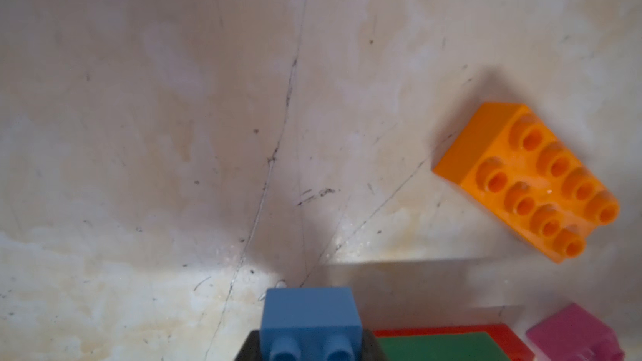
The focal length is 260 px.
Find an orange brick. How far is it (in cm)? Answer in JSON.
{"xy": [508, 160], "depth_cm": 9.1}
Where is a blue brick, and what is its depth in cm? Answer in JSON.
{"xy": [311, 322], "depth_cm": 8.5}
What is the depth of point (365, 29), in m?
0.09
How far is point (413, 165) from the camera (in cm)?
10.7
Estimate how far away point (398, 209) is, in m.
0.11
